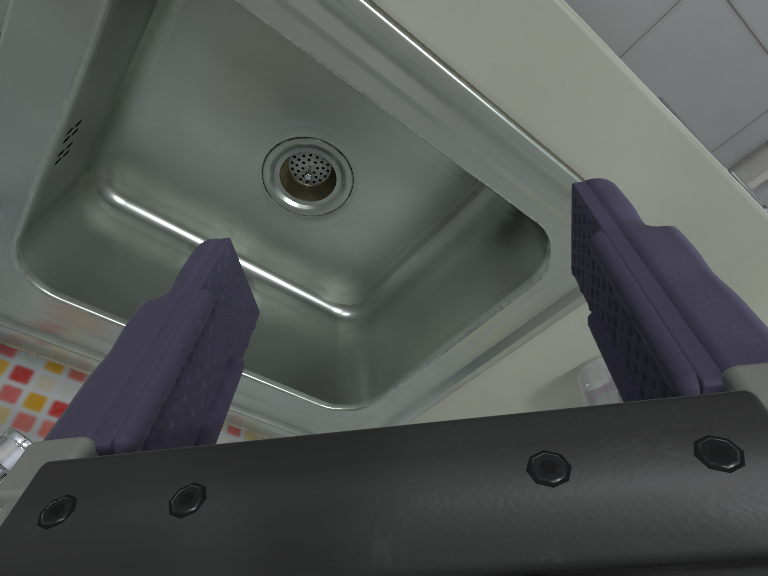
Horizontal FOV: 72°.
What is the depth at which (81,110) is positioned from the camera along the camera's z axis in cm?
44.3

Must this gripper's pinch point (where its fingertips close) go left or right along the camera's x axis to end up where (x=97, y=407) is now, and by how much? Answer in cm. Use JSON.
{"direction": "left", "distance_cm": 5.8}

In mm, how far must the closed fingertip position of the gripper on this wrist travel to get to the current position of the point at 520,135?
303

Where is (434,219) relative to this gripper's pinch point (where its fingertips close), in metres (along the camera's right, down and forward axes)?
(0.060, -0.079, 0.532)

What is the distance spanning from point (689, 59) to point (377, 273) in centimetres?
100.3

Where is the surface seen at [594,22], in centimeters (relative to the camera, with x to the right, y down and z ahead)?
(46.6, -58.8, 116.8)

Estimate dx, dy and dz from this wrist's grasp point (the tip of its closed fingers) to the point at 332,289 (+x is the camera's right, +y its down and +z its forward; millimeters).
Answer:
(-80, 12, 617)

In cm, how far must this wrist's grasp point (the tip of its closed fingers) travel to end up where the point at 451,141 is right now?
30.1

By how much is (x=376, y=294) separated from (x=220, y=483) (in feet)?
2.320

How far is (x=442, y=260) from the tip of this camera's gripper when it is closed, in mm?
541

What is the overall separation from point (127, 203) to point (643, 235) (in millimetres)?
669

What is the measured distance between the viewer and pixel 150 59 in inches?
21.14

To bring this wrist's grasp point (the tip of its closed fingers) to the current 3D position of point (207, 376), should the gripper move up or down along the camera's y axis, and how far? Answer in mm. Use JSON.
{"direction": "down", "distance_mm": 31}

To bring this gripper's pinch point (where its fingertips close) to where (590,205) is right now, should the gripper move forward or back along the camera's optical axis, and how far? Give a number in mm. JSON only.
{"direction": "back", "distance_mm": 27}

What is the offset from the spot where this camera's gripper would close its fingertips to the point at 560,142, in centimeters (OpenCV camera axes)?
(13.7, -10.7, 27.1)

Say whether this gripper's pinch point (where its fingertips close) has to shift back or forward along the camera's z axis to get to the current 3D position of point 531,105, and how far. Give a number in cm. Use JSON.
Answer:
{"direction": "forward", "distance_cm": 25.0}

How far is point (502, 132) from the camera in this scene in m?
0.414

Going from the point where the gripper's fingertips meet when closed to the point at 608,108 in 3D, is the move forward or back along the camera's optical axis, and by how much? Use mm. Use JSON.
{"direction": "forward", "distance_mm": 252}

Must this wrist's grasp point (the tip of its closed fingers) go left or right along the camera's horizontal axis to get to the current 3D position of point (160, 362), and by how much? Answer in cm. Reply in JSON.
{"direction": "left", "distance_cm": 5.1}

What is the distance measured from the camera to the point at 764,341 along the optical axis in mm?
81
